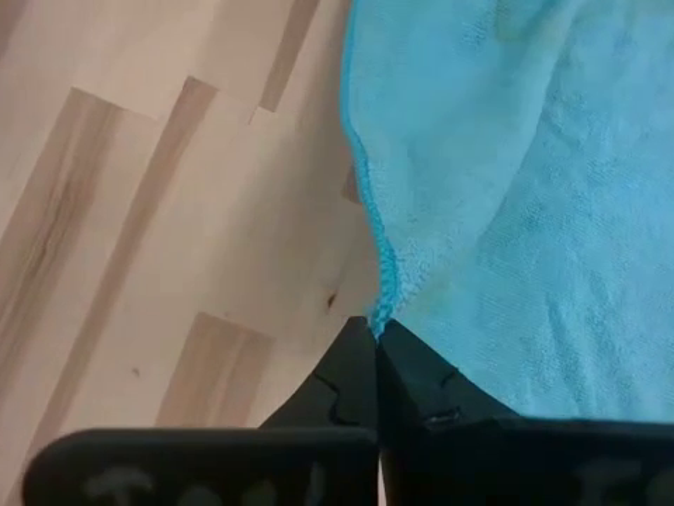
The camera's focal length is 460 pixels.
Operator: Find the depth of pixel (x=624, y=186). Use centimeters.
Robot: 24.1 centimeters
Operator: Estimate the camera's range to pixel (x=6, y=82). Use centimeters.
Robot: 19.0 centimeters
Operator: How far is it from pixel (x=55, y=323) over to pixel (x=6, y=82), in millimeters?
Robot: 107 millimeters
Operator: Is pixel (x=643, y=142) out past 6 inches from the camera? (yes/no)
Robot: Yes
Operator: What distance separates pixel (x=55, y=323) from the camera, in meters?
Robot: 0.187 meters
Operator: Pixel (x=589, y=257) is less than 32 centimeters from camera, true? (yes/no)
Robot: Yes
